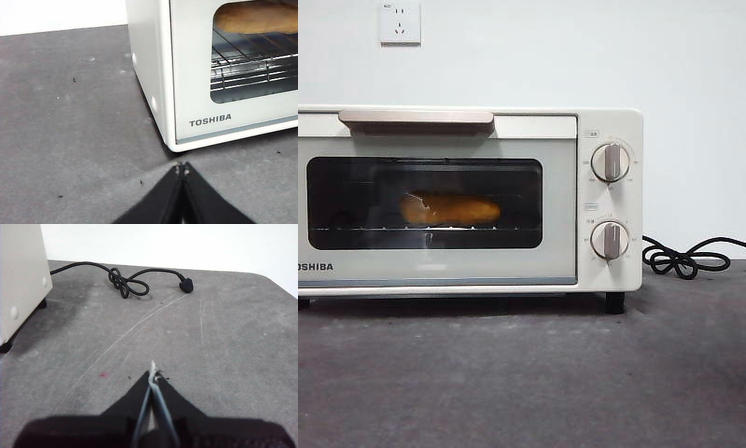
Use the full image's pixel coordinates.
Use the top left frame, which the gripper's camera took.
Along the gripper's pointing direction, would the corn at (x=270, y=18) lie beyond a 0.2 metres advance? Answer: Yes
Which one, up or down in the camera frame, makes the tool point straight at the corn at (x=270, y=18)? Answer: up
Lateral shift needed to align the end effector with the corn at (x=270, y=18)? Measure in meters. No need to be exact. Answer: 0.10 to the right
